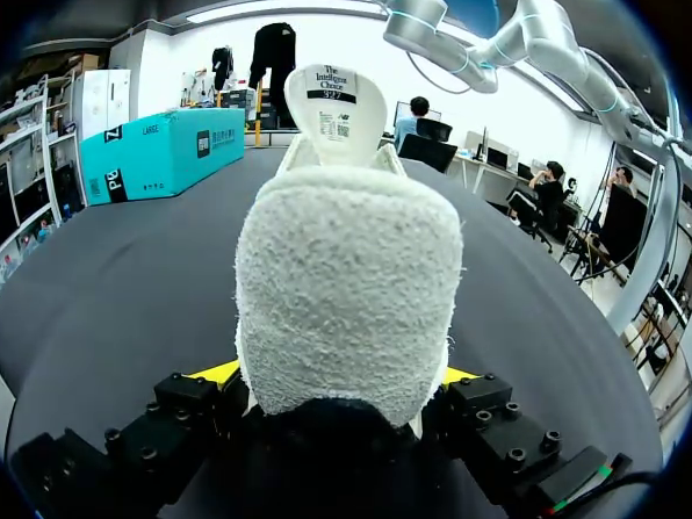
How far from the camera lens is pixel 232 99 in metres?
2.121

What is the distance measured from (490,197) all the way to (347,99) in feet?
13.350

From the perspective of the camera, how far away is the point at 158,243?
8.59 inches

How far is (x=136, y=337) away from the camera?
0.387 ft

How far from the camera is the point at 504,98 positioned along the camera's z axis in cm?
249.7

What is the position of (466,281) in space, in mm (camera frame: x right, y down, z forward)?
(122, 21, 228)

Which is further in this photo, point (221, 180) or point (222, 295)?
point (221, 180)

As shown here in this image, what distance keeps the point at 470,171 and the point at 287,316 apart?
3.425m

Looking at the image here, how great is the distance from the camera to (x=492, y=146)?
9.262 feet

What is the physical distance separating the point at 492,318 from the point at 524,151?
14.254 feet

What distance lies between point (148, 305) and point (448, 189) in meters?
0.638

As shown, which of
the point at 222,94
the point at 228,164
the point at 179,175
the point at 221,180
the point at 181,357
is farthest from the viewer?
the point at 222,94

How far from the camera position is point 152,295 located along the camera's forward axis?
15.4 centimetres

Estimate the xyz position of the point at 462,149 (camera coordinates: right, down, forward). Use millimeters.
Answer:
(1596, -1510, 2833)

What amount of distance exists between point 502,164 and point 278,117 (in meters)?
2.960

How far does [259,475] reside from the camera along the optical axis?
4.6 cm

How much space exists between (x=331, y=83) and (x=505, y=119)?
13.444ft

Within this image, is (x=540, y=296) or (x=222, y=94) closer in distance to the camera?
(x=540, y=296)

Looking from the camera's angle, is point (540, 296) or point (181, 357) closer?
point (181, 357)

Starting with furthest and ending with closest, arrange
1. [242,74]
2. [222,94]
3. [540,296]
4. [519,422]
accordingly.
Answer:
1. [242,74]
2. [222,94]
3. [540,296]
4. [519,422]

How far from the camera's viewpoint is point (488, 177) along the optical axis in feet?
10.159

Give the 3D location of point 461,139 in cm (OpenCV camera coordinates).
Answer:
(164.4, -170.1, 290.4)

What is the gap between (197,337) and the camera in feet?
0.438
